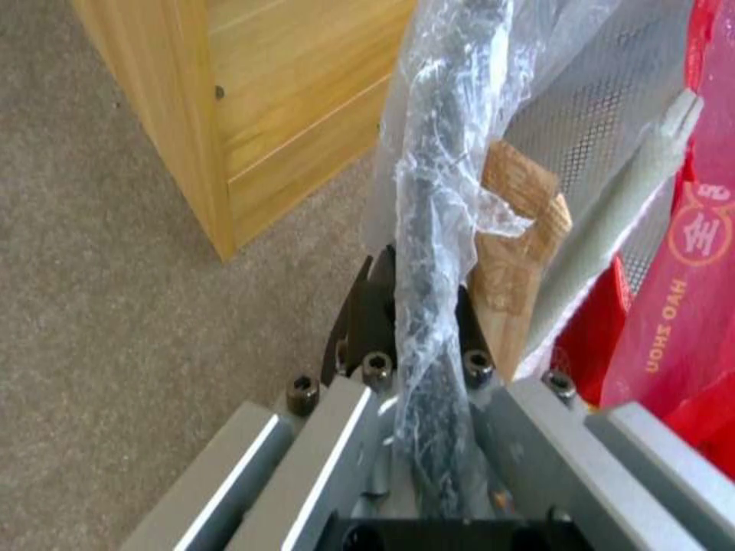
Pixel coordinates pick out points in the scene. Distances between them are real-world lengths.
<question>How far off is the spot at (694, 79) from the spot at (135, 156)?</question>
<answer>48.5 centimetres</answer>
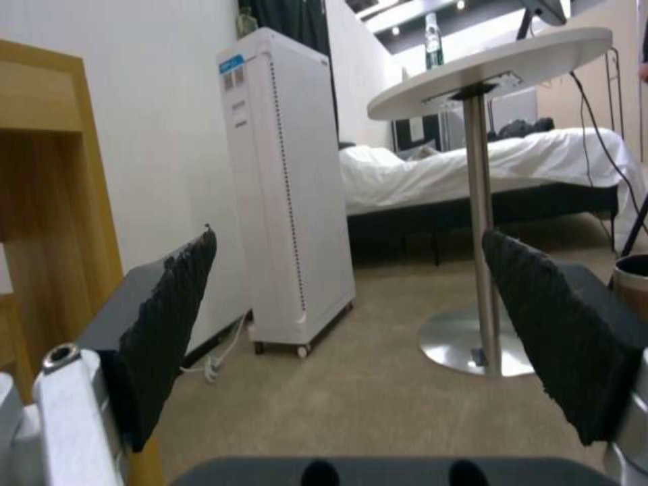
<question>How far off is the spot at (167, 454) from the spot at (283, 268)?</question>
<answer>58.9 centimetres</answer>
